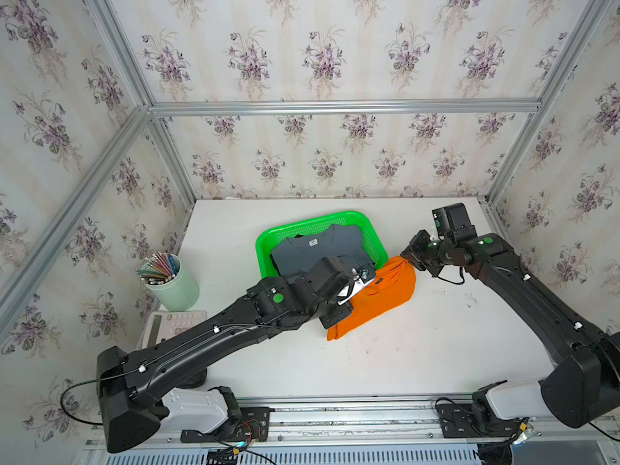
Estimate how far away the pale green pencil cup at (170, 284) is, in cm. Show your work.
Edge pixels: (153, 293), (186, 274)
Physical span: about 9.9 cm
Span in the image = sqrt((186 - 153)^2 + (293 - 274)^2) = 38 px
Focal length: about 320 px
Distance from the camera = focal length * physical span / span in the image = 320 * 9.9 / 38 = 83.4 cm
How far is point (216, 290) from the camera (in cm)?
97.5
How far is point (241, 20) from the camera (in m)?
0.814
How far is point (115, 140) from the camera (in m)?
0.823
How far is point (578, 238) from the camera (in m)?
0.874
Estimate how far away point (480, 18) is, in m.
0.817
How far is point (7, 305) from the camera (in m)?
0.527
